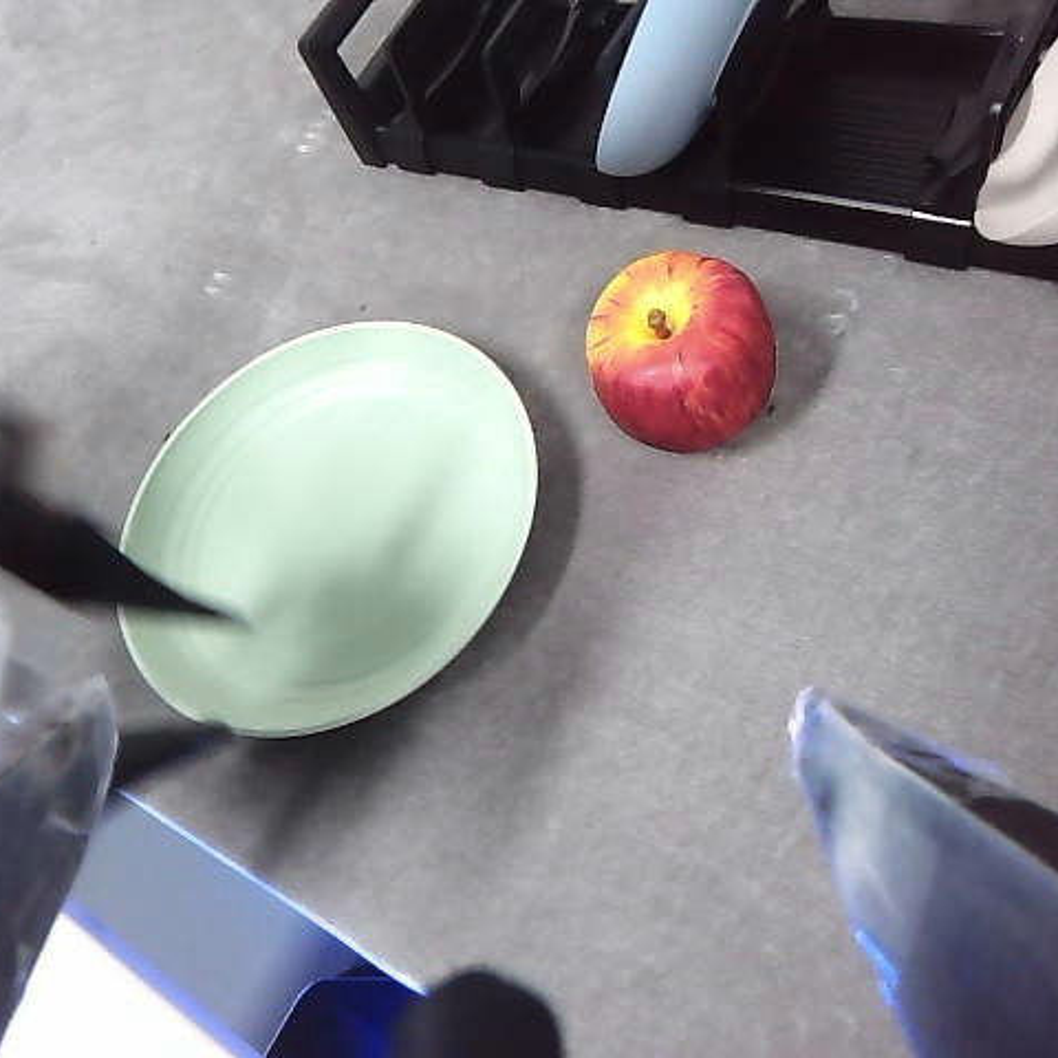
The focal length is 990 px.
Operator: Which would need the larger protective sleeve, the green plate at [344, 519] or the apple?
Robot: the green plate
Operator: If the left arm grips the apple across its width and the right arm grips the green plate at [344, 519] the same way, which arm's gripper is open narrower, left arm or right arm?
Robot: left arm
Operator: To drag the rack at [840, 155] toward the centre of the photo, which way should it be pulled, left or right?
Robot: left
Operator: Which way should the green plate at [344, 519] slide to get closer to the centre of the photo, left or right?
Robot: right
